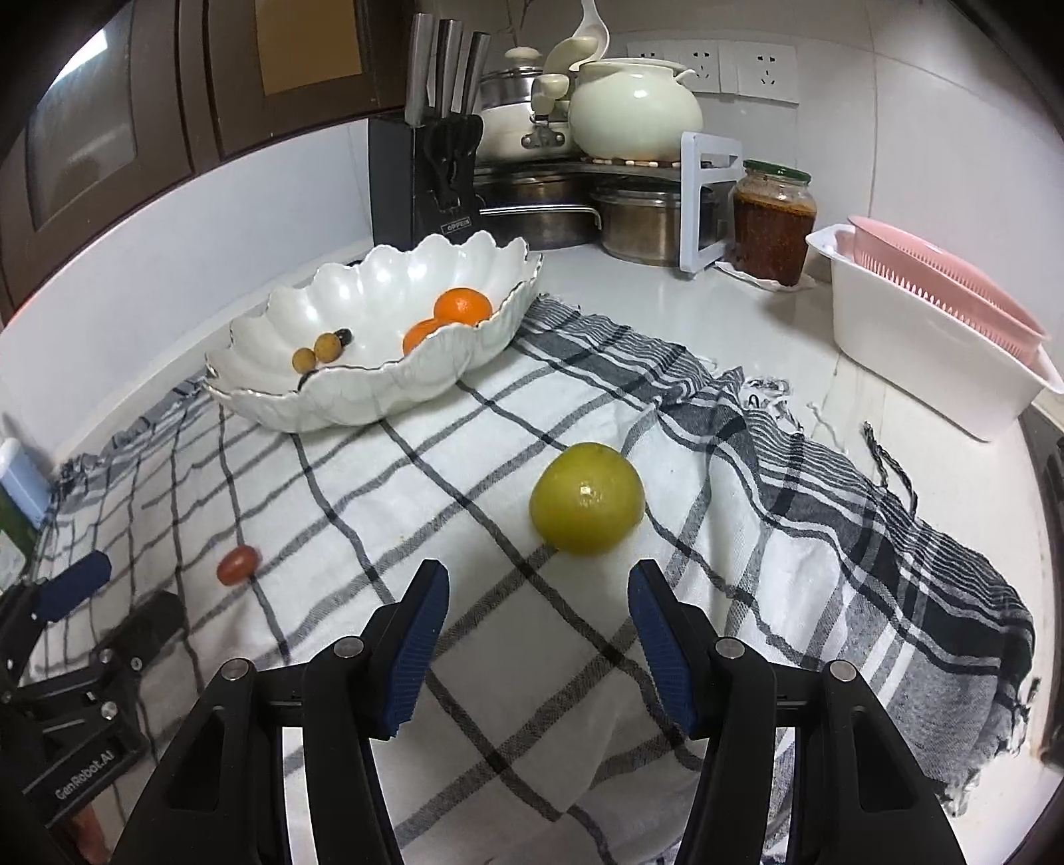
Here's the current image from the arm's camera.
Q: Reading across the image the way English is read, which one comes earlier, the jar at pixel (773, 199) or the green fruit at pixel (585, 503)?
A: The green fruit
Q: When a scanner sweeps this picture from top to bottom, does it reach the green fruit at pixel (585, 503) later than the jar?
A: Yes
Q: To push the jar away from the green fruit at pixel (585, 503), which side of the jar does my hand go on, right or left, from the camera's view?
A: Left
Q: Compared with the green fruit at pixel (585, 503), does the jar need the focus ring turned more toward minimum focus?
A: No
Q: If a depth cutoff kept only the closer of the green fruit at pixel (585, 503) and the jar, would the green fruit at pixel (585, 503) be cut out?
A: No
